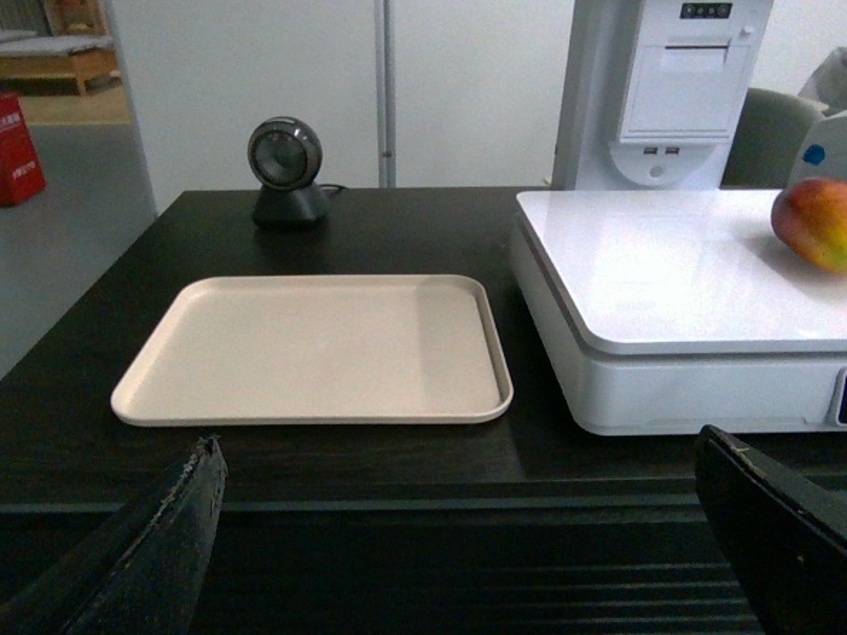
The beige tray within 0.6 metres of the fingers' ends? Reply YES or NO. YES.
How far forward must the end effector still travel before its fingertips draw level with the mango in m? Answer in a sentence. Looking down the gripper's axis, the fingertips are behind the mango by 0.323 metres.
How should I move, left or right, to get my gripper in line with the mango? Answer in a sentence. To reach the mango, the hand has to go right.
